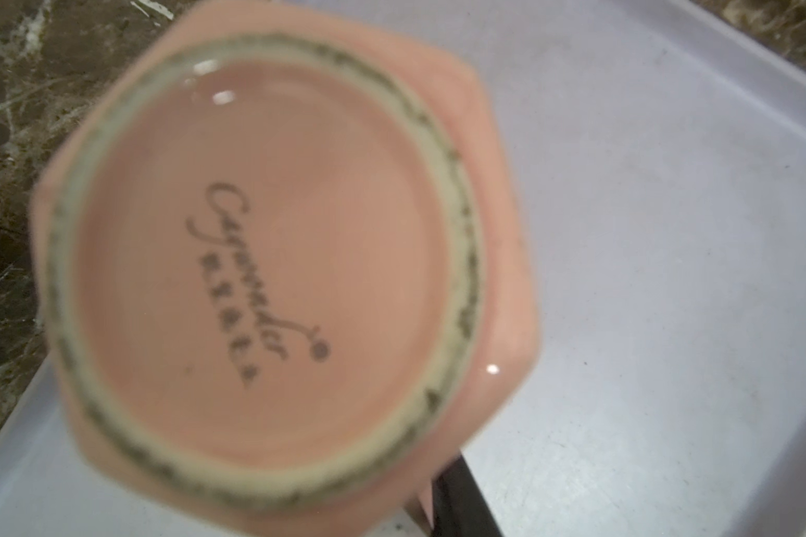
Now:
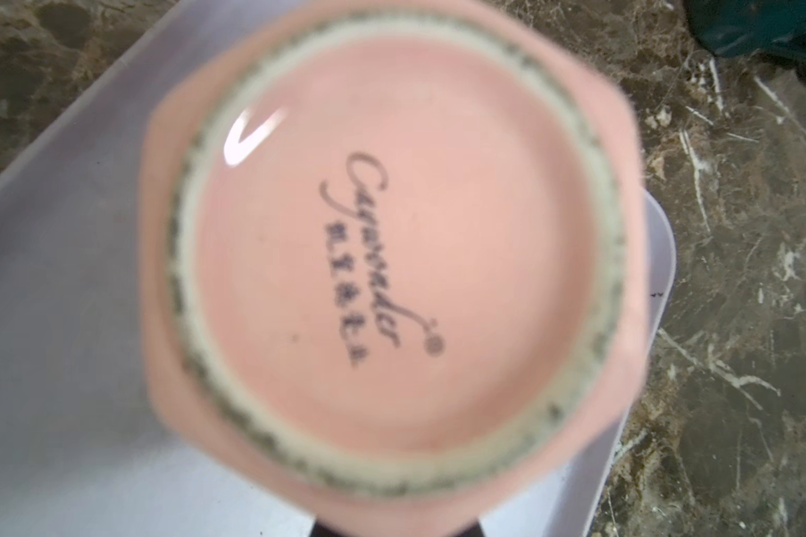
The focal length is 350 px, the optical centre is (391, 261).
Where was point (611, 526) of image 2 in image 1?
out of view
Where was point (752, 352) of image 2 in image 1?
out of view
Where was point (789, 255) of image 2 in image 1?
out of view
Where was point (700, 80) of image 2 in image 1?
out of view
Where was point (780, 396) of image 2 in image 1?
out of view
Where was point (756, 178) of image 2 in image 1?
out of view
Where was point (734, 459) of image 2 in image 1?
out of view
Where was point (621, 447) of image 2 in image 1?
out of view
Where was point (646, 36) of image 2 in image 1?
out of view
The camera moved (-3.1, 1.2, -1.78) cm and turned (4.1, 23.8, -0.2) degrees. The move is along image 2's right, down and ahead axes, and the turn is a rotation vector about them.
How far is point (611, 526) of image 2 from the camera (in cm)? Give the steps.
Match in image 1: out of view, so can't triangulate
Estimated depth ~ 19.5 cm
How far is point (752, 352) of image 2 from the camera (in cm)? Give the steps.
Match in image 1: out of view, so can't triangulate
Estimated depth ~ 25.2 cm
